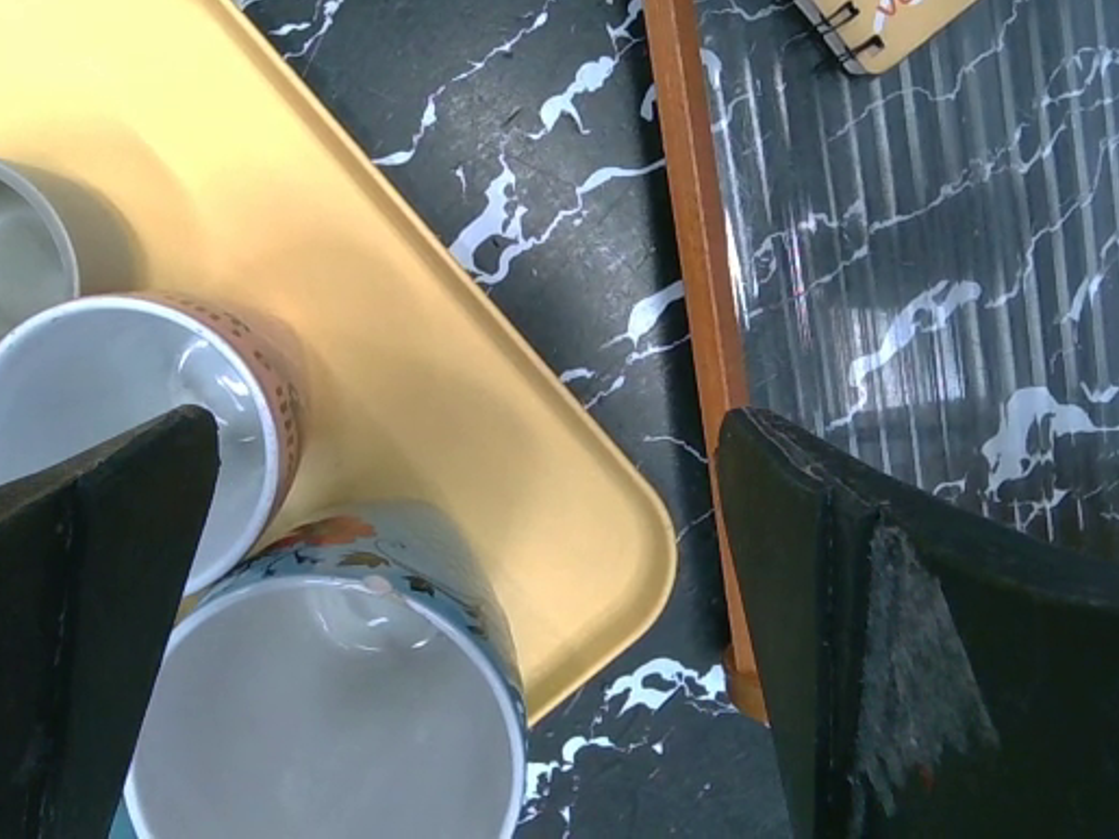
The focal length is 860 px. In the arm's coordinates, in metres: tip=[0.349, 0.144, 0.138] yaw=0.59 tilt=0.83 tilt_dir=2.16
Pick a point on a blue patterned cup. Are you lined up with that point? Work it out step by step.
Blue patterned cup: at (327, 711)
Going straight down, the gripper lands at: (473, 360)
Offset right in the picture ≈ -0.040 m
Offset up in the picture ≈ -0.092 m
Picture right, in the arm's axes = (cos(yaw), sin(yaw)) = (cos(0.59), sin(0.59)) = (0.831, 0.556)
Picture up, in the arm's axes = (-sin(yaw), cos(yaw)) = (-0.556, 0.831)
Move = offset right * picture right + offset up * picture up = -0.040 * (0.831, 0.556) + (-0.092) * (-0.556, 0.831) = (0.018, -0.099) m
Target = tip + move = (0.349, 0.144) + (0.018, -0.099) = (0.367, 0.045) m
Distance to move = sqrt(0.018^2 + (-0.099)^2) = 0.101 m
Lined up (within 0.02 m)? 0.101 >= 0.02, so no
